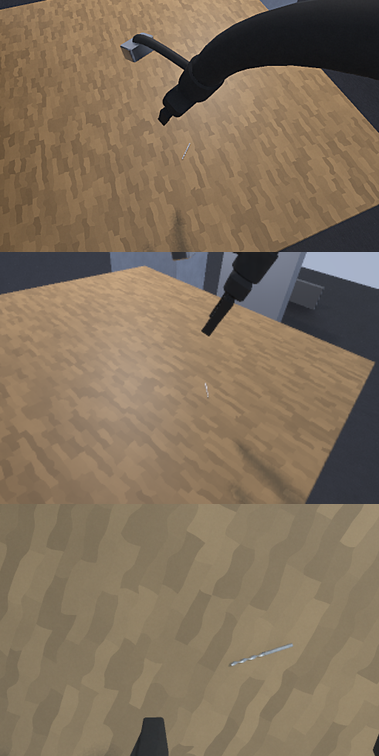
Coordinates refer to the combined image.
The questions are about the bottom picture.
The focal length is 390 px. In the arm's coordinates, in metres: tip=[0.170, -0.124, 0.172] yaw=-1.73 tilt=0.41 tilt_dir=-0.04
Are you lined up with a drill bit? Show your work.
Drill bit: pixel (263, 653)
Spot straight below the gripper: (252, 628)
Error right in the image ≈ 0.008 m
Error up in the image ≈ -0.019 m
Image right, in the arm's axes = (cos(yaw), sin(yaw)) = (cos(-1.73), sin(-1.73)) = (-0.159, -0.987)
Image up, in the arm's axes = (-sin(yaw), cos(yaw)) = (0.987, -0.159)
Move = error right * image right + error up * image up = 0.008 * (-0.159, -0.987) + (-0.019) * (0.987, -0.159) = (-0.020, -0.005) m
Target = tip + move = (0.170, -0.124) + (-0.020, -0.005) = (0.150, -0.129) m
Length of the move = sqrt((-0.020)^2 + (-0.005)^2) = 0.021 m
Lined up (within 0.02 m)? 0.021 >= 0.02, so no
